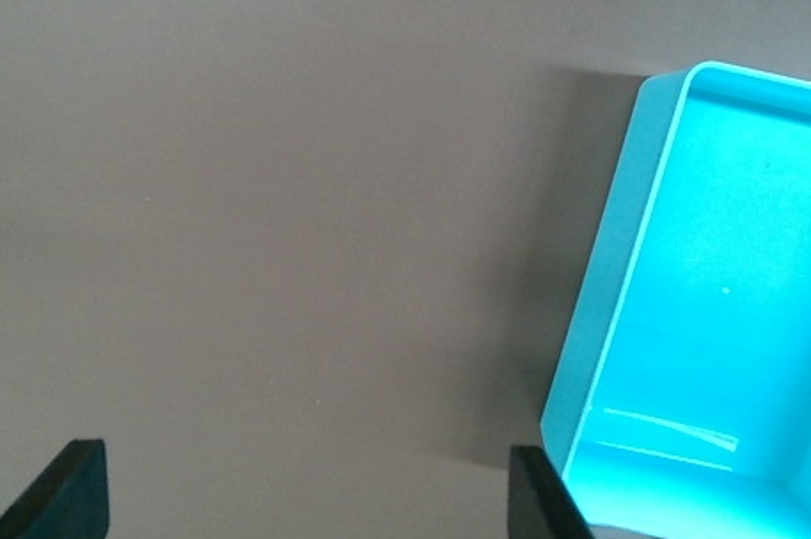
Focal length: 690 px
Question: Teleop check — nudging the hand 30 inches forward, would it still be short of the bin at (593, 296)? True or false?
Answer: False.

Question: The bin at (593, 296), relative to the gripper: left side or right side?
Answer: Right.

